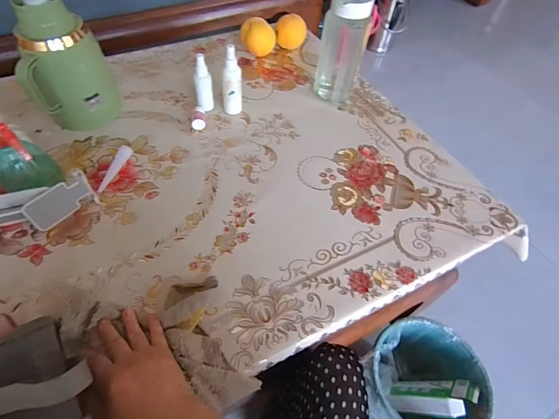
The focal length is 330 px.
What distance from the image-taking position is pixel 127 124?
2.188ft

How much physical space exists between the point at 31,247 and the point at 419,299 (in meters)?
0.764

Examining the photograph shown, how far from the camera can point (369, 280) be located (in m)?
0.501

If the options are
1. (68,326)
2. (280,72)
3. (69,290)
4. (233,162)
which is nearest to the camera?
(68,326)

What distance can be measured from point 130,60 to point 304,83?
0.437 m

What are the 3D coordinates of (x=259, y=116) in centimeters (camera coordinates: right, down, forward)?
(-4.4, -20.0, 70.5)

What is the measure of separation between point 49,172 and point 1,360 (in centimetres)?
29.7

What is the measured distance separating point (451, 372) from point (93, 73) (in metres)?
1.005

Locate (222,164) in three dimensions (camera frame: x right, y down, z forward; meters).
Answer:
(-0.108, -0.085, 0.615)

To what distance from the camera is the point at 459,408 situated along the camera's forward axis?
0.647 meters

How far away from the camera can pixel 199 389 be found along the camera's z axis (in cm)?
38.4

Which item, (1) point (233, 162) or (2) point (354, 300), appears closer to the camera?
(2) point (354, 300)

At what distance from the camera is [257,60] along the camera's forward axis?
0.839 m

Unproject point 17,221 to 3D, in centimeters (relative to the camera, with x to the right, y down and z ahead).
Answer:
(-41.8, 1.9, 50.9)

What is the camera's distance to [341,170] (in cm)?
62.7

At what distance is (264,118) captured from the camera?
0.703 m

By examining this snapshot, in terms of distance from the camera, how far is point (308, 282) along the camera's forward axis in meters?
0.492

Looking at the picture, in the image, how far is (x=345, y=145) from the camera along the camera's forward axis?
26.37 inches

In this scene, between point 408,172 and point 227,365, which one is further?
point 408,172

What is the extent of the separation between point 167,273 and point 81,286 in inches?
4.70

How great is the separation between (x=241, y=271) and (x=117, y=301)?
0.175m

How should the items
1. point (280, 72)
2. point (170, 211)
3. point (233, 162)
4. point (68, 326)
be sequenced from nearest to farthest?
point (68, 326) < point (170, 211) < point (233, 162) < point (280, 72)
